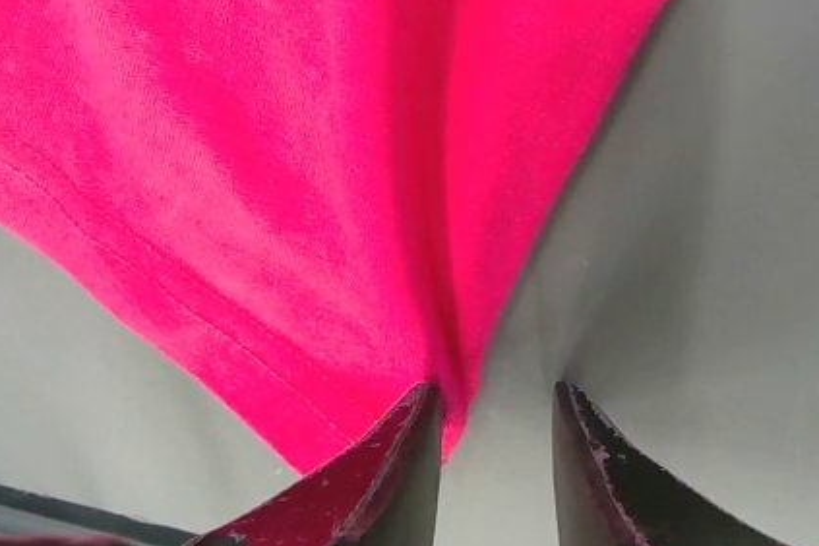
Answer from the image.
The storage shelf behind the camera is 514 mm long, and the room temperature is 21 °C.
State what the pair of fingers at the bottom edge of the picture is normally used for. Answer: They are used for grasping and holding objects.
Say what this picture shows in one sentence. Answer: A bright pinkish-red piece of fabric with a stitched hem lies on a plain grey surface, with two gripper fingers at the bottom of the view.
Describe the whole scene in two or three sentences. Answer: A soft, vivid pinkish-red cloth fills the upper left of the view, with folds running down toward a corner near the bottom and a line of stitching along its lower edge. It rests on a smooth grey surface that carries soft shadows on the right. Two dark, worn-edged gripper fingers reach in from the bottom, and a dark strip crosses the lower left corner.
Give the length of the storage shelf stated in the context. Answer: 514 mm
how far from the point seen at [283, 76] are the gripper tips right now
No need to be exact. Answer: ~7 cm
